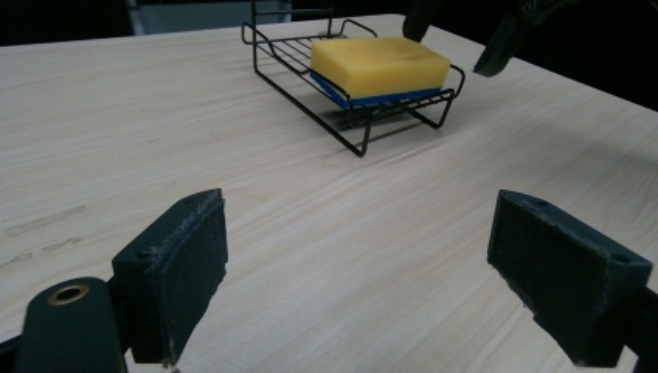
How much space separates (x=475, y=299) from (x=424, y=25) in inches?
9.04

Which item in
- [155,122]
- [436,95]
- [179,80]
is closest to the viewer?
[155,122]

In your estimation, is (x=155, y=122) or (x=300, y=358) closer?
(x=300, y=358)

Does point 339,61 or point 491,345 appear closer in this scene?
point 491,345

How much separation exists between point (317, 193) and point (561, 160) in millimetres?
248

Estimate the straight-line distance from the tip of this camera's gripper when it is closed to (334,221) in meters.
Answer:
0.12

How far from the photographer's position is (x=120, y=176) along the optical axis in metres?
0.24

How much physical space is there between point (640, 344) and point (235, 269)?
0.571 feet

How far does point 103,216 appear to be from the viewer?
0.21 m

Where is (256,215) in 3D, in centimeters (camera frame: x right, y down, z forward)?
(-4.9, 1.9, 22.8)

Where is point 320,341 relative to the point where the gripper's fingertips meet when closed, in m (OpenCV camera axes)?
(-0.014, 0.070, 0.055)

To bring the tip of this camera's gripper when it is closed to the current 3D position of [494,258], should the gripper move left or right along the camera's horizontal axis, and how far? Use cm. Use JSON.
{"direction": "right", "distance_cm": 3.7}

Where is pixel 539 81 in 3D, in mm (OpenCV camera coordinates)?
(302, -151, 480)

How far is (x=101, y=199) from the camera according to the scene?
0.22 m

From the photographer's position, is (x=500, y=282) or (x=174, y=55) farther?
(x=174, y=55)

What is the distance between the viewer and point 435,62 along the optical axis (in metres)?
0.30

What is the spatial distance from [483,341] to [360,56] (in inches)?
8.83

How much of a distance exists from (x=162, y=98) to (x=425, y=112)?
27.3cm

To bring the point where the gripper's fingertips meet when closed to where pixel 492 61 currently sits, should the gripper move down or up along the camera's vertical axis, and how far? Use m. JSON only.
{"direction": "up", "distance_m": 0.094}

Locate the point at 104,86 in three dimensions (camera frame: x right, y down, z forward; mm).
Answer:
(-225, -101, 335)

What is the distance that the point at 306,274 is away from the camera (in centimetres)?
19.8

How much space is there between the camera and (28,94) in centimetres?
31.0

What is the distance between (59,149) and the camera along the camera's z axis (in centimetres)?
25.6

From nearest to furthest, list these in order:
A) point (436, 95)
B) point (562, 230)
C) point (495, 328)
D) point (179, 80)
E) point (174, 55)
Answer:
point (562, 230) → point (495, 328) → point (436, 95) → point (179, 80) → point (174, 55)

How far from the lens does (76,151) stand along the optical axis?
0.844ft

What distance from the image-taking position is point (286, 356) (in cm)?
16.1

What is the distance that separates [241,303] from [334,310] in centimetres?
5.0
